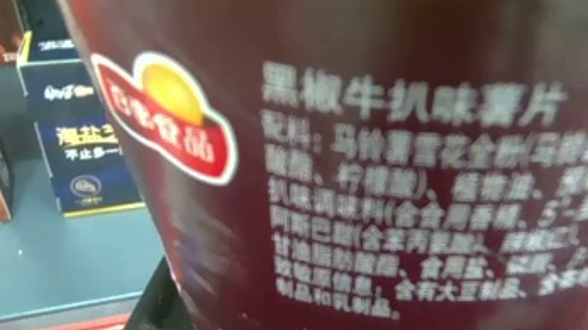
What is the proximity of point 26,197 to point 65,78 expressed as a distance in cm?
10.3

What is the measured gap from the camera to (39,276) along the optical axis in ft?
0.988

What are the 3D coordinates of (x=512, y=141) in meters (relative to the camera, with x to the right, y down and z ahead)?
(0.015, -0.002, 0.038)

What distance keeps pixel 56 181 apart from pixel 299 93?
0.306m

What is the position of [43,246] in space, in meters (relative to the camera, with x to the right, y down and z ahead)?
(-0.142, 0.046, 0.316)

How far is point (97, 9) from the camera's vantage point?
0.041 meters

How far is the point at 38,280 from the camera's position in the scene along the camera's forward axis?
0.981ft

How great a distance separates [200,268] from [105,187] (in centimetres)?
28.5

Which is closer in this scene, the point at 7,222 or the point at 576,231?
the point at 576,231

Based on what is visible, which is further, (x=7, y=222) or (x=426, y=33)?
(x=7, y=222)

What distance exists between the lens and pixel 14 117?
391 mm

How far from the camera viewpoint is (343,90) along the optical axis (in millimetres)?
37

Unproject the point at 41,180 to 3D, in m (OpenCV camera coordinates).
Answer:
(-0.158, 0.010, 0.351)

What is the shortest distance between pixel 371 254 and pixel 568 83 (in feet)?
0.066

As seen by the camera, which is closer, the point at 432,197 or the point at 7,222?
the point at 432,197

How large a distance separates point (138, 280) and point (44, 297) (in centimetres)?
4.8

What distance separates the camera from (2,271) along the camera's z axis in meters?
0.302

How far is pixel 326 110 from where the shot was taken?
3.8 cm

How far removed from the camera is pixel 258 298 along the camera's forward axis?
56 millimetres

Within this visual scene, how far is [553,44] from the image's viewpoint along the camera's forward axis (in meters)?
0.033
